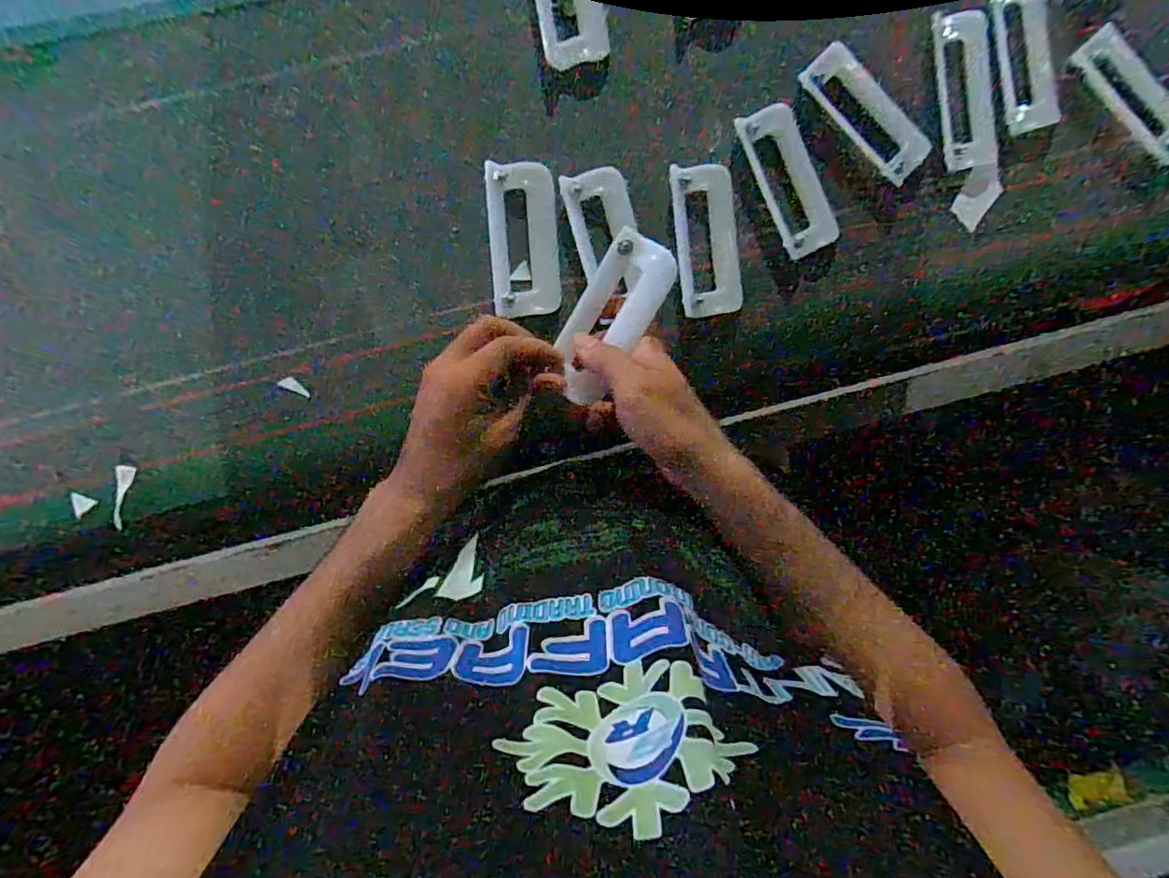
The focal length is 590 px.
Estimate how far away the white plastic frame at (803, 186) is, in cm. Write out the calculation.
Endpoints: (760, 110), (816, 251)
Actual size ≈ 12.7 cm
Size in pixels = √((816 - 760)² + (251 - 110)²) = 152 px
Distance from the camera = focal length × actual size / size in pixels = 590 × 12.7 / 152 = 49.3 cm
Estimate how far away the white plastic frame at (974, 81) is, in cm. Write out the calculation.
Endpoints: (958, 11), (973, 168)
Actual size ≈ 13.0 cm
Size in pixels = √((973 - 958)² + (168 - 11)²) = 158 px
Distance from the camera = focal length × actual size / size in pixels = 590 × 13.0 / 158 = 48.5 cm
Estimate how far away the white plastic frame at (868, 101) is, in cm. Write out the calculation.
Endpoints: (816, 57), (916, 168)
Actual size ≈ 12.4 cm
Size in pixels = √((916 - 816)² + (168 - 57)²) = 149 px
Distance from the camera = focal length × actual size / size in pixels = 590 × 12.4 / 149 = 49.1 cm
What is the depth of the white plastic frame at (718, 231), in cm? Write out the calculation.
Endpoints: (699, 165), (713, 316)
Actual size ≈ 12.7 cm
Size in pixels = √((713 - 699)² + (316 - 165)²) = 152 px
Distance from the camera = focal length × actual size / size in pixels = 590 × 12.7 / 152 = 49.3 cm
